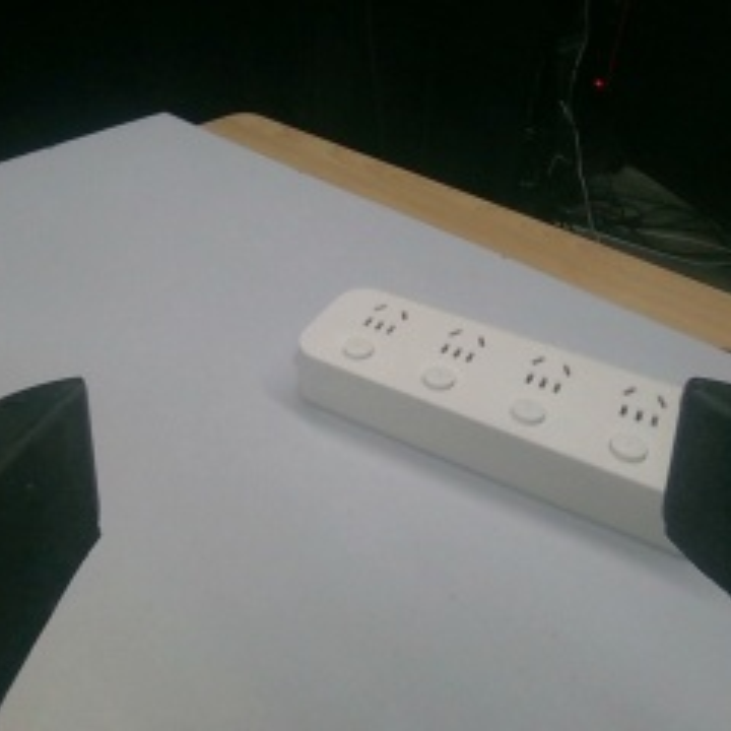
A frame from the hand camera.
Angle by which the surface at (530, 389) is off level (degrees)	2 deg
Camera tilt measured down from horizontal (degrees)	40 deg
